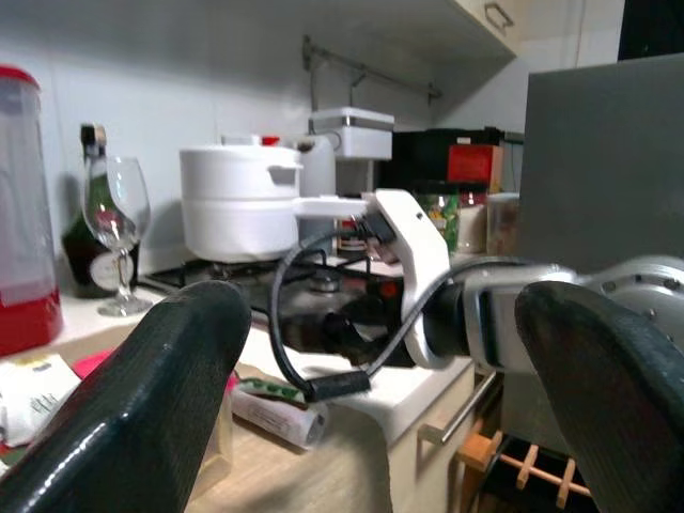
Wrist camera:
Along the camera's viewing axis, the point at (389, 244) is 0.27 metres out.
Taking depth into account, the point at (252, 252) and the point at (389, 244) are 0.41 metres apart.
Between the point at (187, 263) and the point at (62, 249), the distance is 0.18 metres.
The estimated distance from the point at (603, 470) to the point at (426, 418) is 0.41 metres.
The distance between the lens and the point at (569, 400) is 0.08 metres.
The camera is separated from the point at (187, 263) by 0.72 metres.
The point at (603, 470) and the point at (426, 418) differ in depth, and the closer of them is the point at (603, 470).
The distance between the lens and the point at (252, 252) is 0.65 metres.
